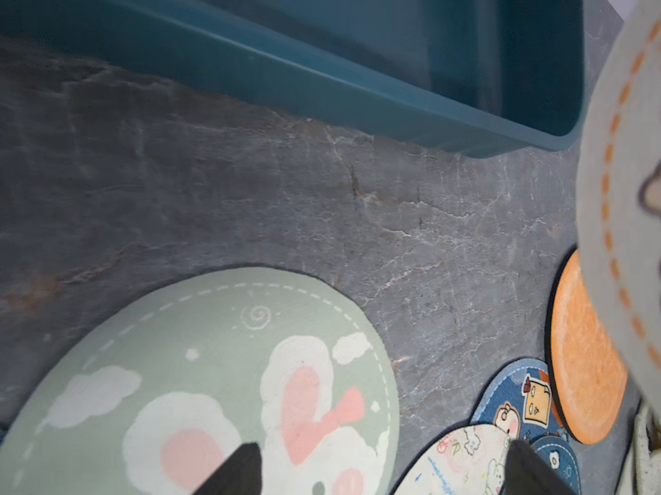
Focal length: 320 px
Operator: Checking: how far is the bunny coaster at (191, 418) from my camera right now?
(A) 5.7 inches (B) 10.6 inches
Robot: (A)
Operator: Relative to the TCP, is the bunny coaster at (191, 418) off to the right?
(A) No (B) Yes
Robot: (A)
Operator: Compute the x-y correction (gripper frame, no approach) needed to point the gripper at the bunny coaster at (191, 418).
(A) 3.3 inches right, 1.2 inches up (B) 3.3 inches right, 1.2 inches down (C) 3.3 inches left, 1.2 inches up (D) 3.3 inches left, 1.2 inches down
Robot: (D)
